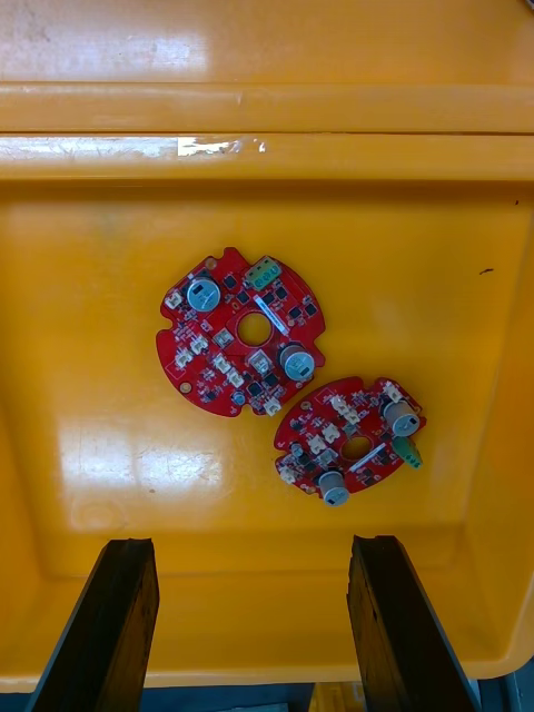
If you had to point to where the yellow bin located at (405, 174) isn't, would you point left or right of centre?
left

If this photo were rotated 90 degrees counterclockwise, would the yellow bin located at (405, 174) end up nearer the top or bottom?
top

